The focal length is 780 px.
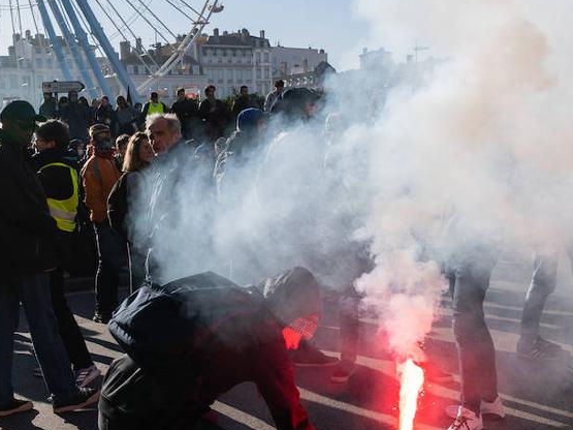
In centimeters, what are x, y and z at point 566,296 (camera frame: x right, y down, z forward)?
(271, 79, 773)

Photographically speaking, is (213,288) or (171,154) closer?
(213,288)

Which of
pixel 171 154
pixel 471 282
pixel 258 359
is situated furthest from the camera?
pixel 171 154

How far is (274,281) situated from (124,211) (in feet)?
11.6

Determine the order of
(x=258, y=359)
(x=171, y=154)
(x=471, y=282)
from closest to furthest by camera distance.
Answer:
(x=258, y=359), (x=471, y=282), (x=171, y=154)

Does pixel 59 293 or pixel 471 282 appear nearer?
pixel 471 282

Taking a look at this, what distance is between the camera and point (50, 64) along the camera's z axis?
64123mm

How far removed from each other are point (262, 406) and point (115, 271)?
2.73 m

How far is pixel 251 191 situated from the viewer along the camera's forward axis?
16.8 ft

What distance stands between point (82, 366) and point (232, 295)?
3.18 metres

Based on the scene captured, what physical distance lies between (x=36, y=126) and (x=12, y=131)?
1.46ft

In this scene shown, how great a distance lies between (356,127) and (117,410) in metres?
2.69

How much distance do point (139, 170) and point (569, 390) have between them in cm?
333

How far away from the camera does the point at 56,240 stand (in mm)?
4828

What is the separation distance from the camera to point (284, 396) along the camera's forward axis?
249 cm

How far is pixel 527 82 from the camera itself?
4.17 meters

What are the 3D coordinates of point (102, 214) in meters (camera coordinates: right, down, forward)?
(-1.65, 0.00, 6.94)

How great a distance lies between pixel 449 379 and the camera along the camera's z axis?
17.0 ft

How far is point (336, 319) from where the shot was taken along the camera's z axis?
23.0 feet

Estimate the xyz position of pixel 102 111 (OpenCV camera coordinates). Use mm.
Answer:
(-3427, -1930, 14449)

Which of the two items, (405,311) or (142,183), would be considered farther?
(142,183)

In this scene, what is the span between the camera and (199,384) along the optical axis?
252cm

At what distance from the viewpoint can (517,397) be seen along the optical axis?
486 cm
